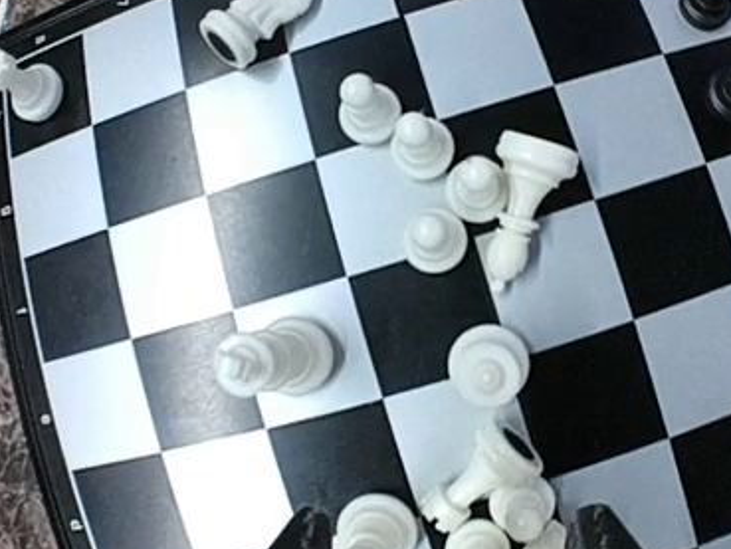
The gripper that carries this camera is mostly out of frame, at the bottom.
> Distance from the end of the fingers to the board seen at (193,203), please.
11.6 centimetres.
